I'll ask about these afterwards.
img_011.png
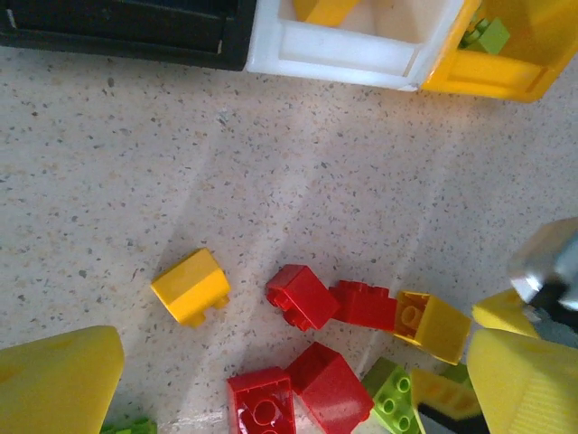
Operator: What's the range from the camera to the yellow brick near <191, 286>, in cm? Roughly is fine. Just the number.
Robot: 17
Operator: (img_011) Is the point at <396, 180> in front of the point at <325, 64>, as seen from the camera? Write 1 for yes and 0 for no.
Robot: 0
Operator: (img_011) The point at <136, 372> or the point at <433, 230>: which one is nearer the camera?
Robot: point at <136, 372>
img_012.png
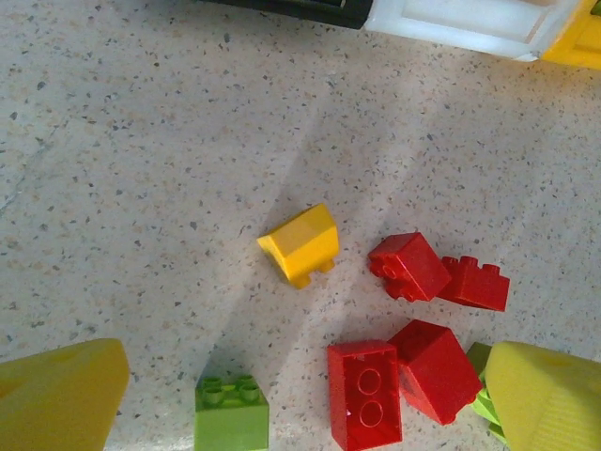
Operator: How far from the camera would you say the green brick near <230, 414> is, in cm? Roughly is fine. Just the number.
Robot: 15
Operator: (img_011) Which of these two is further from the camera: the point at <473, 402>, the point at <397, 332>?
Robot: point at <397, 332>
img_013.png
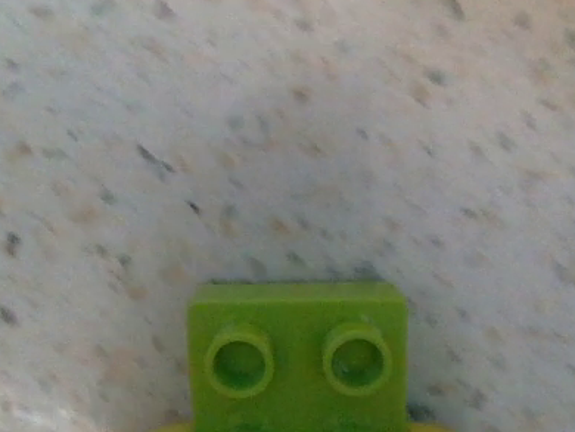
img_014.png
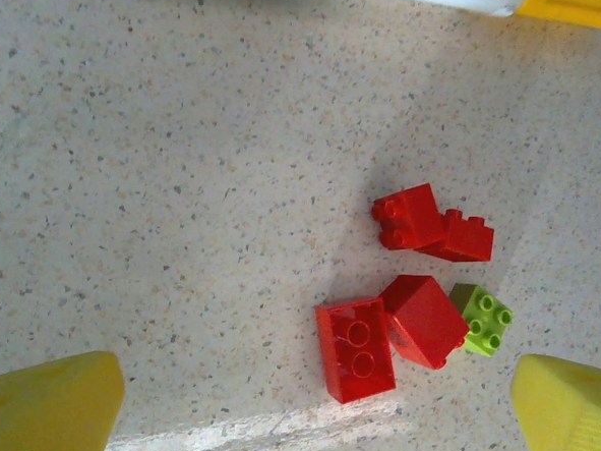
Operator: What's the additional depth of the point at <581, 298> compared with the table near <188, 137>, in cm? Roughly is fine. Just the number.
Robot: 7
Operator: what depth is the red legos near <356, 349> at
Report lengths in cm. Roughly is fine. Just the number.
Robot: 20
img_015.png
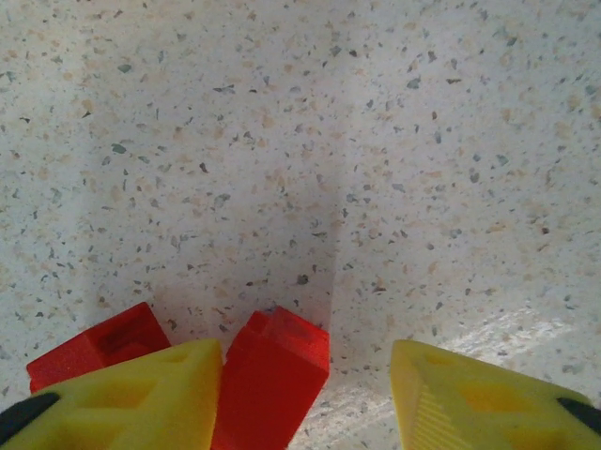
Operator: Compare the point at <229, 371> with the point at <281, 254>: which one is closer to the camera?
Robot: point at <229, 371>
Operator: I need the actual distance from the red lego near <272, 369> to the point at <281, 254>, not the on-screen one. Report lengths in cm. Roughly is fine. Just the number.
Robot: 4
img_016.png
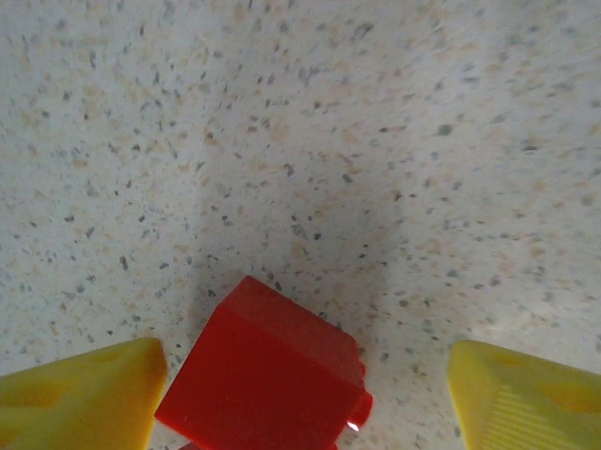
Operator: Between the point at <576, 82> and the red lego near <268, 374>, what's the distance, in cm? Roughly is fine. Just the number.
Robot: 11
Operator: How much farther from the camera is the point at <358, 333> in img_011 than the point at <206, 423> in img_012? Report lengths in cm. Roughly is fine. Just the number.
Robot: 8
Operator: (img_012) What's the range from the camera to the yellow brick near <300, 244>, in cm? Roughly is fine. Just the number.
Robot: 17
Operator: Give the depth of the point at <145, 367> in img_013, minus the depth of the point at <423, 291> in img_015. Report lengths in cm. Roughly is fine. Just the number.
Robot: -2
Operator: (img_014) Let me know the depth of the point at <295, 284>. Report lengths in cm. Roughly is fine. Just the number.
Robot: 22
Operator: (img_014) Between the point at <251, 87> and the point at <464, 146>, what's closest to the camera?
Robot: point at <251, 87>
